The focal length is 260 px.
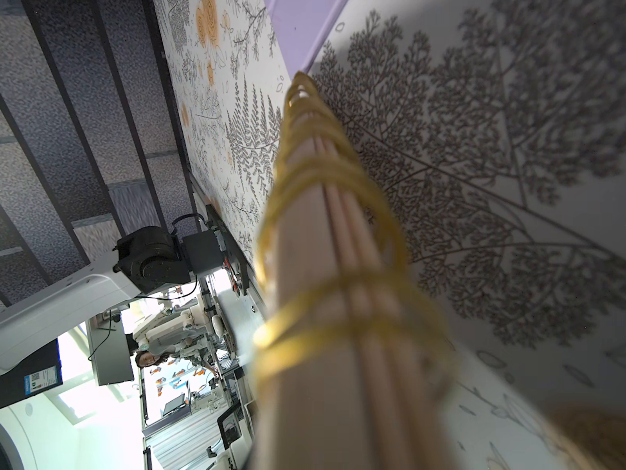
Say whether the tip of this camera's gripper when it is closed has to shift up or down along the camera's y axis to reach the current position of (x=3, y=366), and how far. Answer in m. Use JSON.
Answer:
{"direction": "down", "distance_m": 0.104}

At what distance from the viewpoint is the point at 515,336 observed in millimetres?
82

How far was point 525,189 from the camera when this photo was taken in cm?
7.0

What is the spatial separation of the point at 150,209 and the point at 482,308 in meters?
0.74

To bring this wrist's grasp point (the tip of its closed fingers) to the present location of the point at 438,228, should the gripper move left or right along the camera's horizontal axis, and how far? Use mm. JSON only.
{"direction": "right", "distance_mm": 47}

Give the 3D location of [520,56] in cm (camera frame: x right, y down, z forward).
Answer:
(4.9, -3.9, 6.4)

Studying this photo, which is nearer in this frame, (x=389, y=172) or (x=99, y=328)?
(x=389, y=172)

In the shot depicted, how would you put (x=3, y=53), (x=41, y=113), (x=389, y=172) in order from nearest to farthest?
(x=389, y=172), (x=3, y=53), (x=41, y=113)

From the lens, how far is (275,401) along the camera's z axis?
0.219 ft

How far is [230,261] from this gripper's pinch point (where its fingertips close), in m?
0.36

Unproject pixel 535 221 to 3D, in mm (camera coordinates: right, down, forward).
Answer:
(57, -3, 70)

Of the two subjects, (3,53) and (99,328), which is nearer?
(3,53)

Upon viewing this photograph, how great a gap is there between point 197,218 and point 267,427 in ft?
2.43

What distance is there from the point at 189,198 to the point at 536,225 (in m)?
0.74

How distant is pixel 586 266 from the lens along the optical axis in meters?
0.06

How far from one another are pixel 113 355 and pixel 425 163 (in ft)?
3.62

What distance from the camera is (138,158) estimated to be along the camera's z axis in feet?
1.93

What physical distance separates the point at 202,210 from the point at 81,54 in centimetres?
33.8

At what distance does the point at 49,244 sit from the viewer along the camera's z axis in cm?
56.4

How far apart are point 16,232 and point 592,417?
2.717ft

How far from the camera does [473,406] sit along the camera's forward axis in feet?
0.34

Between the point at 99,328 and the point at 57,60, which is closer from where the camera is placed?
the point at 57,60

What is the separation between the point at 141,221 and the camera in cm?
65.3

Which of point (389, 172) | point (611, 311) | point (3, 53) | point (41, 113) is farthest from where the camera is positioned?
point (41, 113)

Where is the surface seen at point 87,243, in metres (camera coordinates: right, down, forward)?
(-0.540, 0.020, 0.605)

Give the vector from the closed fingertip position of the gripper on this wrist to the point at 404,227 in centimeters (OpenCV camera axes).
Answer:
(4.0, -5.4, 1.3)

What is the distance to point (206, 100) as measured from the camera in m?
0.31
